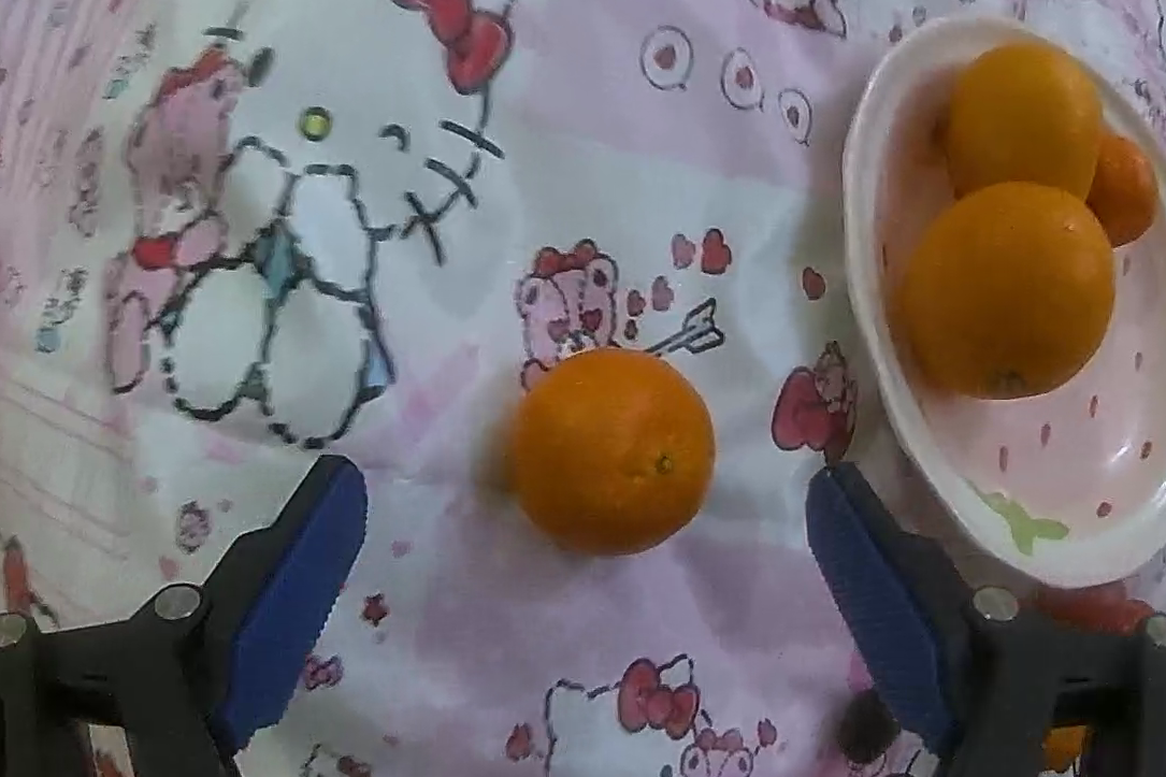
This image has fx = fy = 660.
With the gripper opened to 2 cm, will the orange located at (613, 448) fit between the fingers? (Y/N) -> N
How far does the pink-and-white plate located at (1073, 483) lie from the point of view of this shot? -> The pink-and-white plate located at (1073, 483) sits about 17.6 cm away.
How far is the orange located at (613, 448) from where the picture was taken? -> Close to 12.6 cm.
